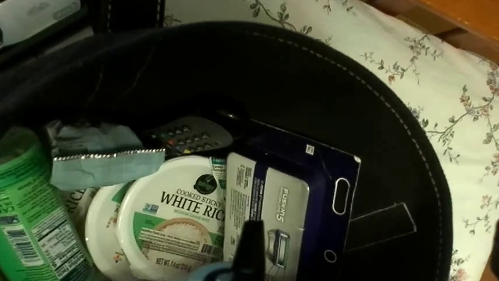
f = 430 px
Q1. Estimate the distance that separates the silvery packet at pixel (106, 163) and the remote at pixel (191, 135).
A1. 7.1 cm.

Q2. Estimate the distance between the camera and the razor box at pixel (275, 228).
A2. 36.0 cm.

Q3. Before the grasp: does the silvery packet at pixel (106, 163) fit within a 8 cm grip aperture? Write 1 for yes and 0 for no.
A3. 1

